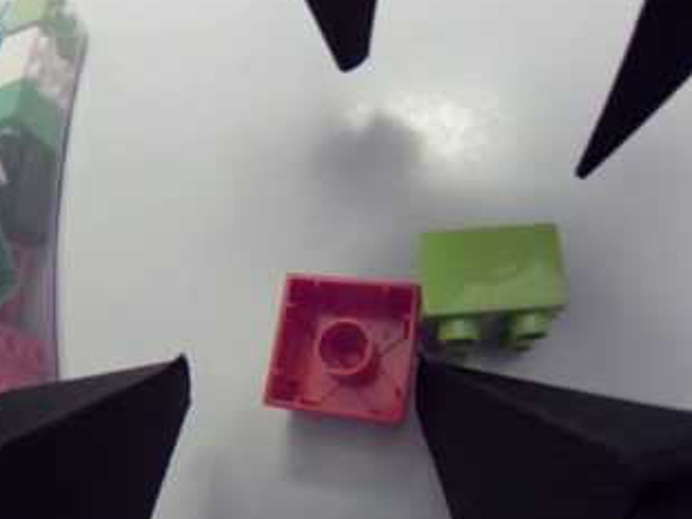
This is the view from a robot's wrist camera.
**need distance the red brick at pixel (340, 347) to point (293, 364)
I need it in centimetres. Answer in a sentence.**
The distance is about 1.2 centimeters.

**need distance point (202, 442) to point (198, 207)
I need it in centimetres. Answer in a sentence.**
The distance is about 7.4 centimeters.

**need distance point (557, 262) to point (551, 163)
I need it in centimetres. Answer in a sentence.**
The distance is about 5.5 centimeters.

